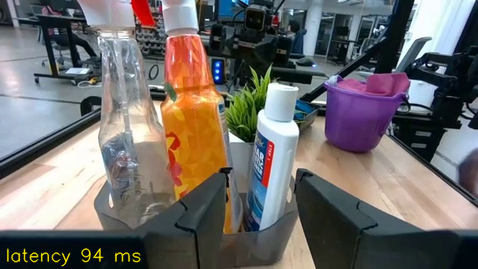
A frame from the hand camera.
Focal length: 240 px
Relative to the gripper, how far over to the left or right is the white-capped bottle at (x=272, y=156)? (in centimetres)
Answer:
Right by 1.7 cm
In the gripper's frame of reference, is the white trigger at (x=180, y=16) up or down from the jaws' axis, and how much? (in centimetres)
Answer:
Up by 8.4 cm
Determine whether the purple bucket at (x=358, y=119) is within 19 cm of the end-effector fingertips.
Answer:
No
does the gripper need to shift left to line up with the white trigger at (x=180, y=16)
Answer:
Yes
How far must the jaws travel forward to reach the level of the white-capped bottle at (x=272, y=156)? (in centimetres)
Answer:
9.5 cm
